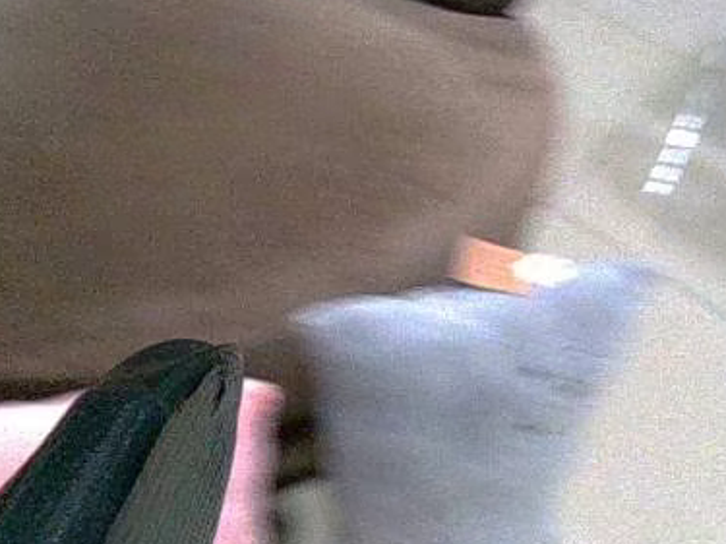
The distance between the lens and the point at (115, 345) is 52.7 cm.
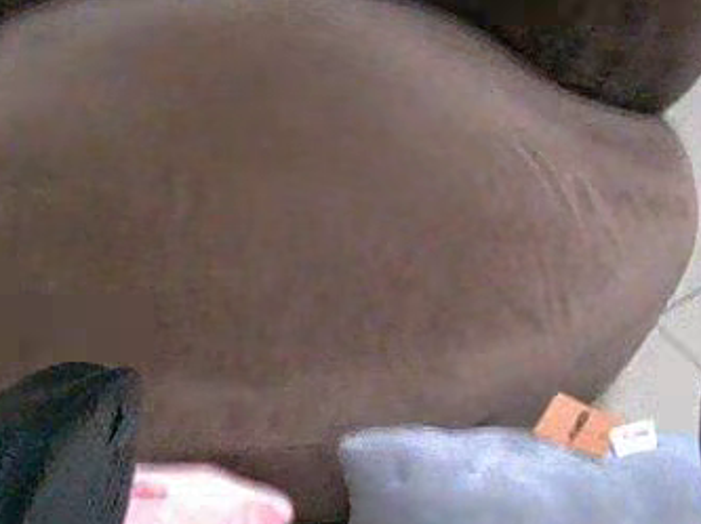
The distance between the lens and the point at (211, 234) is 57.6 cm.
